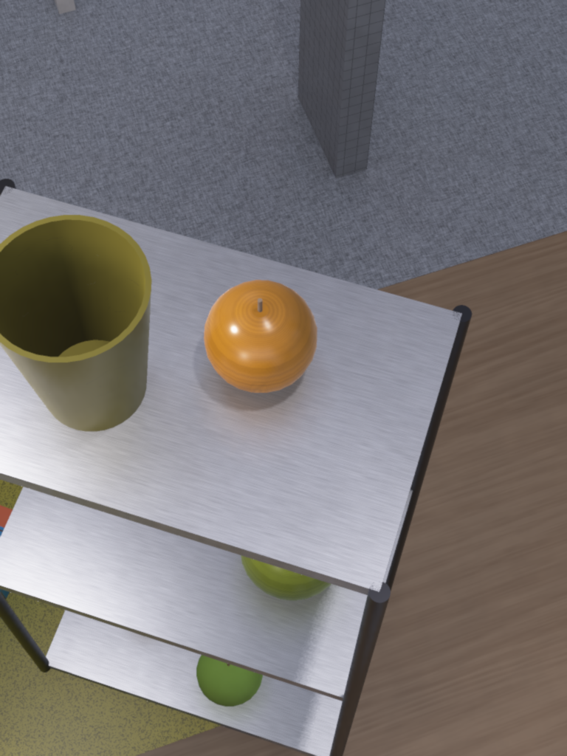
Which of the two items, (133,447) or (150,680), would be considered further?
(150,680)

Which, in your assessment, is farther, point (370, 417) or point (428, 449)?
point (428, 449)

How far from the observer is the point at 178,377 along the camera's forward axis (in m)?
0.670

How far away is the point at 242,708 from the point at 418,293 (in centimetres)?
49.5

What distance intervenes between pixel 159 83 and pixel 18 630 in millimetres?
1860

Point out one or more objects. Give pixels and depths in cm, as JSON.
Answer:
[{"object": "cup", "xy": [77, 312], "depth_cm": 65.3}]

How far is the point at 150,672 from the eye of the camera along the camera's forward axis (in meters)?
1.121

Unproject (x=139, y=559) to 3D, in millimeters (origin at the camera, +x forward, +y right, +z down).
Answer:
(897, -108, 137)

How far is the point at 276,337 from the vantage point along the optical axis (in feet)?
2.037

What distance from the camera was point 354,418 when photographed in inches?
25.94

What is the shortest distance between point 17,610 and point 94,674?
10.5cm

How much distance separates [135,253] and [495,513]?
715 mm

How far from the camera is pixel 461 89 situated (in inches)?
104.09

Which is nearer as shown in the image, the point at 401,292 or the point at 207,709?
the point at 207,709

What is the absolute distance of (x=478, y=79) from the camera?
8.719 ft

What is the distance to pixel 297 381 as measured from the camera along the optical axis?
2.195 feet

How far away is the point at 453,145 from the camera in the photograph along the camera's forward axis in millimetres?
2574

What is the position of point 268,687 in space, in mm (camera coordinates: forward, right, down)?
(1116, -14, 290)
